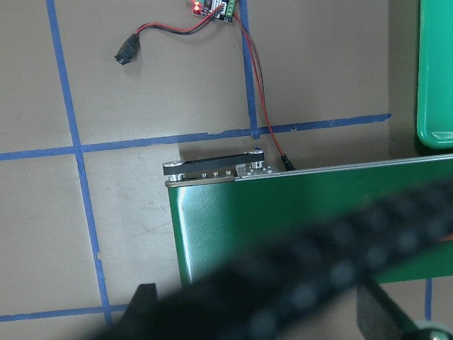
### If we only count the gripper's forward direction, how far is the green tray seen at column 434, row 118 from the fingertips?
11.4 inches

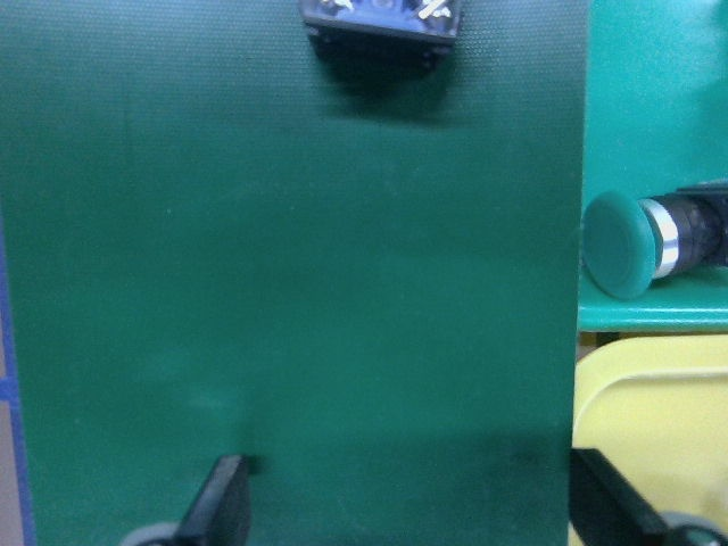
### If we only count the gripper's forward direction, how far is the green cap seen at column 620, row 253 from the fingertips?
1.2 inches

